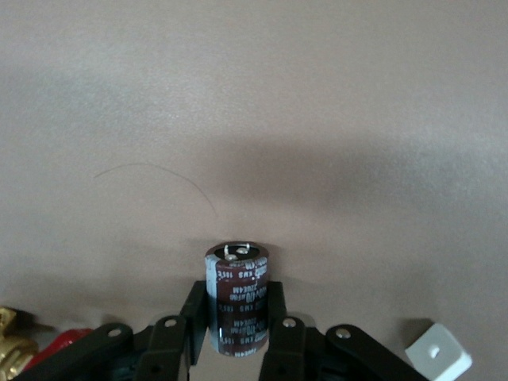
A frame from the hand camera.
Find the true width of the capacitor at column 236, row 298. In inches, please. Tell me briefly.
That'd be about 1.1 in.
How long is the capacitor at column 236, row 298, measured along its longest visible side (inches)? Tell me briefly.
I make the capacitor at column 236, row 298 about 2.1 in.
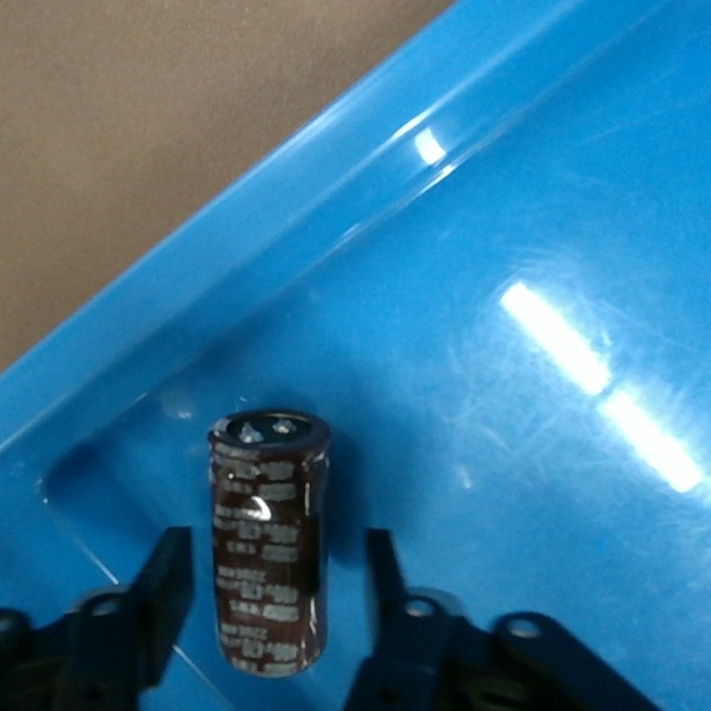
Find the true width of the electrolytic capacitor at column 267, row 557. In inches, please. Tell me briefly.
That'd be about 1.0 in.
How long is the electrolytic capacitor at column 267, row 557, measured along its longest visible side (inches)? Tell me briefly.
I make the electrolytic capacitor at column 267, row 557 about 2.6 in.
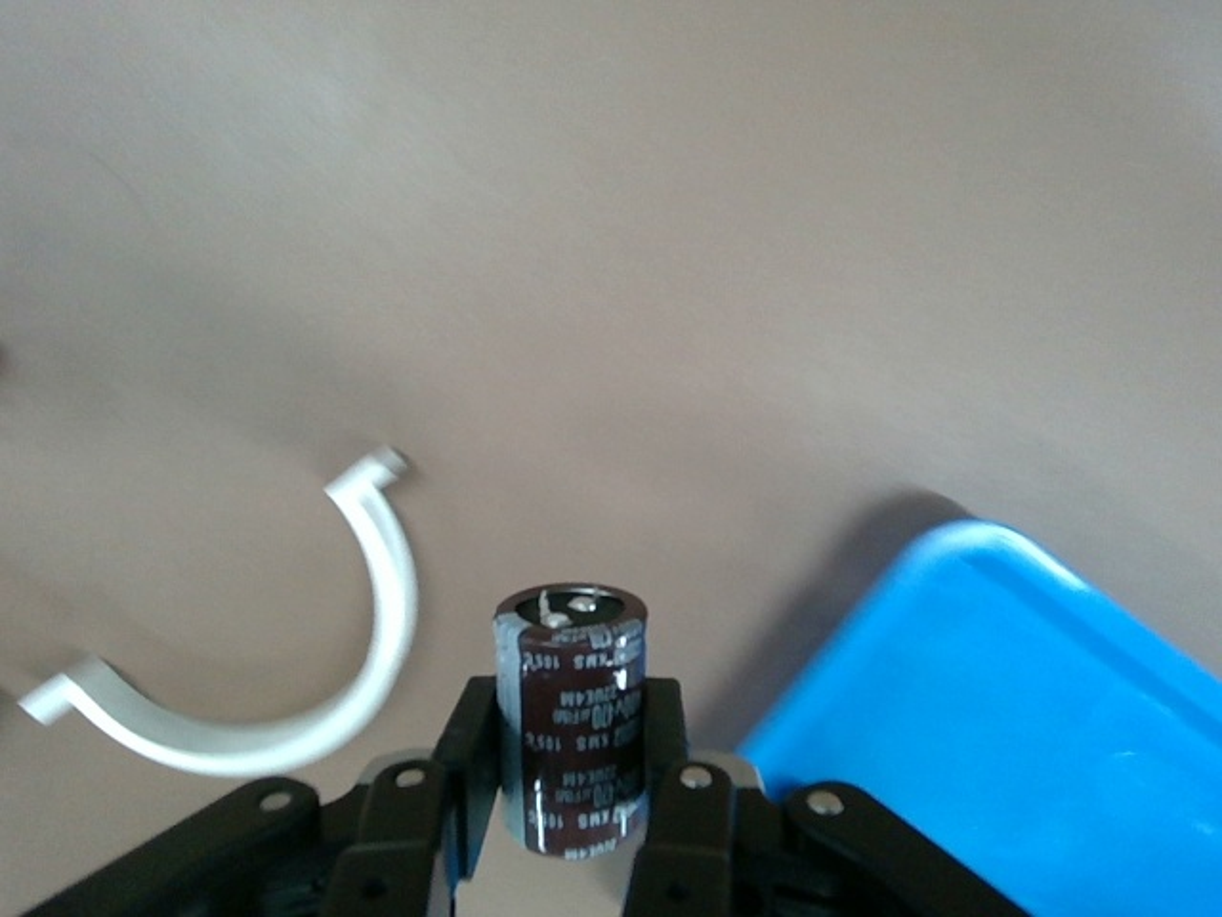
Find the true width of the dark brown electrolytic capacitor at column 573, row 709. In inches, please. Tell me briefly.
That'd be about 1.0 in.
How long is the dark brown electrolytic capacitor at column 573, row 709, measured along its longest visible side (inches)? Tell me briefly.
I make the dark brown electrolytic capacitor at column 573, row 709 about 2.1 in.
